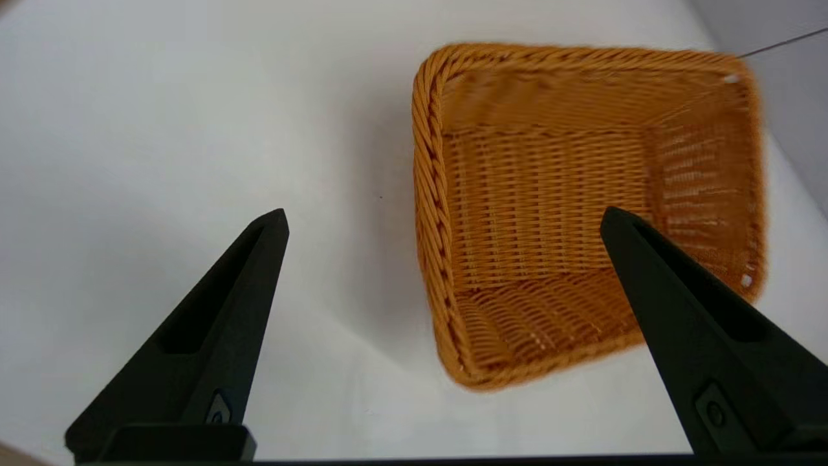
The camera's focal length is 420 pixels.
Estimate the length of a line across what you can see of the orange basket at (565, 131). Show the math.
True size ≈ 19.2 cm
Edge pixels: (583, 48), (595, 357)
Size in pixels = sqrt((595 - 583)^2 + (357 - 48)^2) = 309 px
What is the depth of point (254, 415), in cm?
26.7
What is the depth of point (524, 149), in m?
0.329
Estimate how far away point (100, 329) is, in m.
0.233
